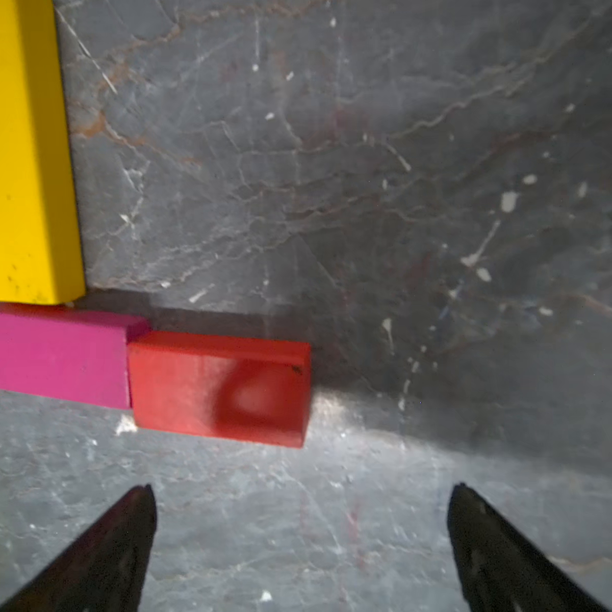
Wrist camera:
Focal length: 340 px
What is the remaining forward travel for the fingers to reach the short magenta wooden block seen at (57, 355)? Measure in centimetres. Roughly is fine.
Around 3 centimetres to go.
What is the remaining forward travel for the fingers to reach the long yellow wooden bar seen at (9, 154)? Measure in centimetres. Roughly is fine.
Around 5 centimetres to go.
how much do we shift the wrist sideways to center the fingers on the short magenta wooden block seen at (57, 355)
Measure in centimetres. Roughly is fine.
Best guess: 9 centimetres to the left.
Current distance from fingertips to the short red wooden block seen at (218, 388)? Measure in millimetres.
Distance is 43 millimetres.
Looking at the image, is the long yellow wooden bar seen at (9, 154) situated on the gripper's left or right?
It's left for the long yellow wooden bar seen at (9, 154).
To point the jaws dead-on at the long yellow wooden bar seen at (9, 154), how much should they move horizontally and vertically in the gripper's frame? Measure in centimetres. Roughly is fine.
Aligning the claw with the long yellow wooden bar seen at (9, 154) in the gripper's frame takes 9 centimetres to the left and 8 centimetres up.
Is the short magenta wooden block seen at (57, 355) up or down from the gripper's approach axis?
In the tool frame, the vertical direction toward the short magenta wooden block seen at (57, 355) is up.
